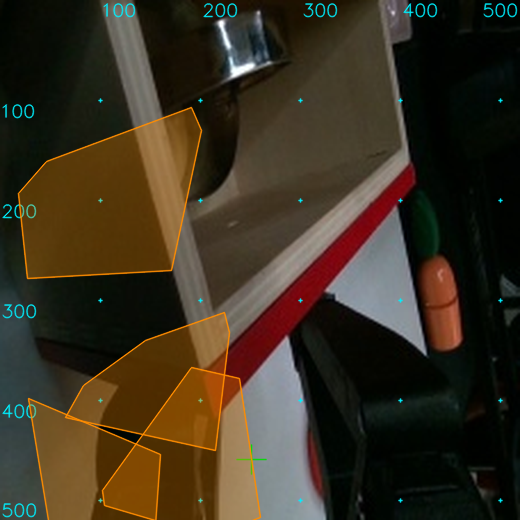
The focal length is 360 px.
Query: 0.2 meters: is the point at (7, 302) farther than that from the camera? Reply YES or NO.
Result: NO
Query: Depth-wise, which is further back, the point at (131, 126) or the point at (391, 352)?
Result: the point at (391, 352)
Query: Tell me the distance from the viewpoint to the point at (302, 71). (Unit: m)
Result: ~0.152 meters
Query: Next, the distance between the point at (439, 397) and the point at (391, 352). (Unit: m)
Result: ~0.017 meters
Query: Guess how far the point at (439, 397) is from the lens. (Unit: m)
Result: ~0.076 meters
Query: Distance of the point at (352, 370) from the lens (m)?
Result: ~0.086 meters
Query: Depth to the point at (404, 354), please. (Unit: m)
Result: ~0.090 meters
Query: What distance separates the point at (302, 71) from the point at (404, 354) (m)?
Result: ~0.101 meters
